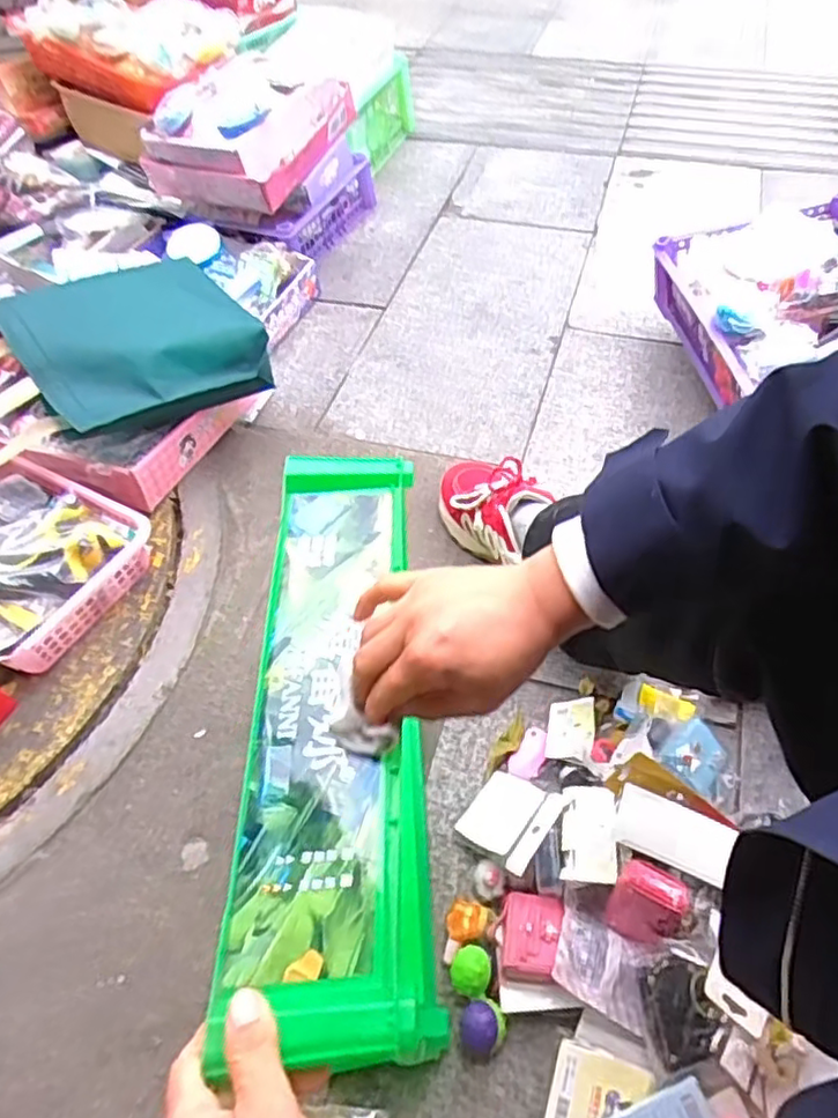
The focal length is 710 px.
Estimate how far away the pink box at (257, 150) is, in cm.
121.8
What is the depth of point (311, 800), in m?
0.449
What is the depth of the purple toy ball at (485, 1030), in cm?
56.4
